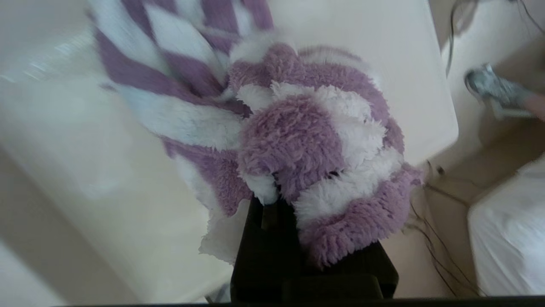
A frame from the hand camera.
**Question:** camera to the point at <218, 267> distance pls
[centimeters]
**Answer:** 27.2 centimeters.

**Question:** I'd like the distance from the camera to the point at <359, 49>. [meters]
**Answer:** 0.254 meters.

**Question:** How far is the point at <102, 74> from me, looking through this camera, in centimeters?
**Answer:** 21.3 centimeters.

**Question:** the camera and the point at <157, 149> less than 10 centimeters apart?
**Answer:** No.

